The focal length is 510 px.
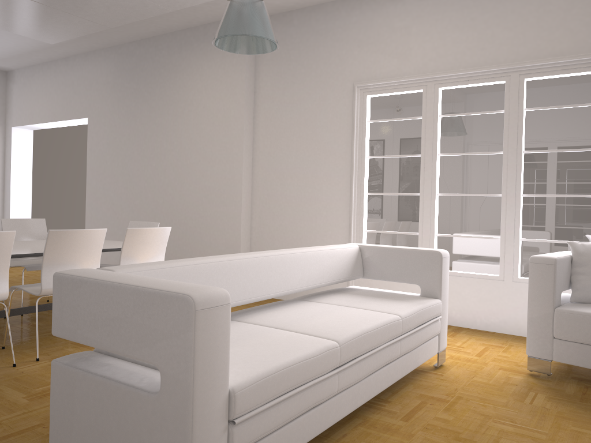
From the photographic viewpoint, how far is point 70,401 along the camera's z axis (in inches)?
77.5

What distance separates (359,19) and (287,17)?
0.99 meters

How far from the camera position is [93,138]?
804 cm

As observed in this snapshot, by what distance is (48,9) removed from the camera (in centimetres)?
588

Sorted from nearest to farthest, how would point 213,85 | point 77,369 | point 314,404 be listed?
point 77,369
point 314,404
point 213,85

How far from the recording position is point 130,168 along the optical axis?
7.54 metres

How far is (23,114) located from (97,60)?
88.4 inches

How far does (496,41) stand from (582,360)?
2.98m

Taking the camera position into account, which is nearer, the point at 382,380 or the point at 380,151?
the point at 382,380

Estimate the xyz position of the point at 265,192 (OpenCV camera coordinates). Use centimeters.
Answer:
(-38, -23, 637)

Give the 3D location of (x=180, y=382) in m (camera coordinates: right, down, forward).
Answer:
(-0.37, 0.55, 1.64)

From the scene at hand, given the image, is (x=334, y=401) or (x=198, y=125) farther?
(x=198, y=125)

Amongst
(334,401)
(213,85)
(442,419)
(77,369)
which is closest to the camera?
(77,369)

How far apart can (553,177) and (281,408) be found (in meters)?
3.69

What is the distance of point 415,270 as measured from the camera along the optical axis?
12.3 ft

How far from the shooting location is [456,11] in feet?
16.6

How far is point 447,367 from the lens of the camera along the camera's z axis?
146 inches

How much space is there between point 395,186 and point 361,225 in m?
0.57

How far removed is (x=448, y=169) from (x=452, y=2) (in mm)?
1660

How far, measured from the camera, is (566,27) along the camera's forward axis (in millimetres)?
4521

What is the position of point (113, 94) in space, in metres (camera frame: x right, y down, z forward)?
(-2.77, -1.76, 7.77)

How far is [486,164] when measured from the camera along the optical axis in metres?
4.94

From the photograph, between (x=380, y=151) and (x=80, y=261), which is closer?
(x=80, y=261)
